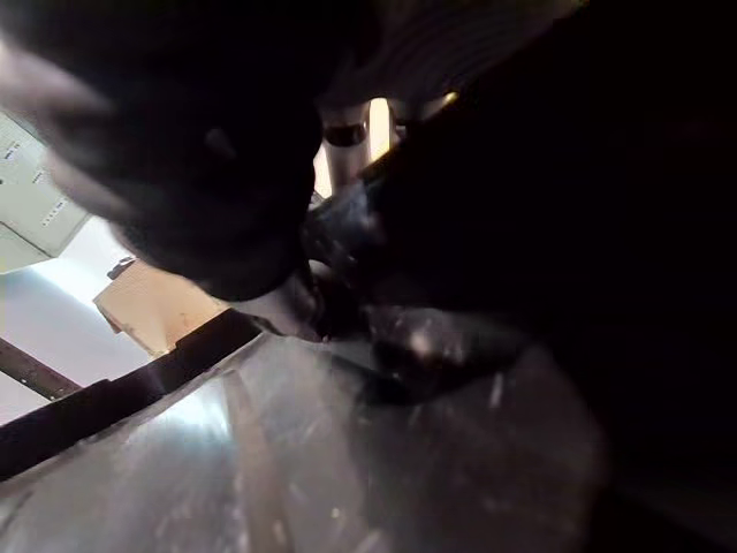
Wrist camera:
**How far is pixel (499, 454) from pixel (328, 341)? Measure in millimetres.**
About 74 millimetres

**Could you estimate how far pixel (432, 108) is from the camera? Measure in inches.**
About 3.7 inches

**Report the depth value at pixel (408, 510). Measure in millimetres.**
About 103 millimetres

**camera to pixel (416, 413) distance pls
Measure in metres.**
About 0.125 metres

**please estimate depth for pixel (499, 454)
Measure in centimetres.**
About 10.4 centimetres

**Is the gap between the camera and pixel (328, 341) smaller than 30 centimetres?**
Yes

